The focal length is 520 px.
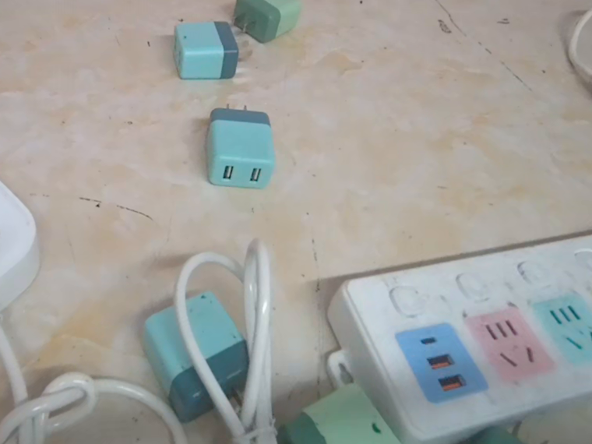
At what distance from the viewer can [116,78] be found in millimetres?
382

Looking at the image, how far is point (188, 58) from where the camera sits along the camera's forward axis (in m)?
0.39

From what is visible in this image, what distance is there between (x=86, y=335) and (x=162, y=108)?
17.8 cm

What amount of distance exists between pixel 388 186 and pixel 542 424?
15.8 cm

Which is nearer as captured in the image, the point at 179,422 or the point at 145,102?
the point at 179,422

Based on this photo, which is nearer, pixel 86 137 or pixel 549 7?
pixel 86 137

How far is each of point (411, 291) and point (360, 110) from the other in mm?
183

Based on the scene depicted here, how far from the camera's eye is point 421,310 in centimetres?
28.8

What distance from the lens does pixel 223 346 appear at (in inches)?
9.70

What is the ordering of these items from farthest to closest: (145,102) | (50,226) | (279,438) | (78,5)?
1. (78,5)
2. (145,102)
3. (50,226)
4. (279,438)

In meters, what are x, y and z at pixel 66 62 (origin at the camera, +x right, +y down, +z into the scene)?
(-0.177, -0.116, 0.377)

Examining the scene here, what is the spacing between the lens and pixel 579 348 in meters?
0.30

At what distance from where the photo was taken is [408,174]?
40.0 cm

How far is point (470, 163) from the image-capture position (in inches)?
16.80

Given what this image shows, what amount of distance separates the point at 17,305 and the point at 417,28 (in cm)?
43.9

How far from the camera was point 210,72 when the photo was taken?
401mm

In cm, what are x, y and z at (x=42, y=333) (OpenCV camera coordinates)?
(-12.9, 5.3, 24.9)

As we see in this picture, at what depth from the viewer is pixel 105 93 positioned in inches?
14.54

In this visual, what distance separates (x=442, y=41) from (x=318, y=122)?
193mm

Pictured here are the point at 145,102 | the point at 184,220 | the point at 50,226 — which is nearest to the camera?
the point at 50,226

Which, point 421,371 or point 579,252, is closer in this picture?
point 421,371

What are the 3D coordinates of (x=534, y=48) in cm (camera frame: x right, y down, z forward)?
(22.3, -15.9, 56.6)

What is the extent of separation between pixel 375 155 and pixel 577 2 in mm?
401
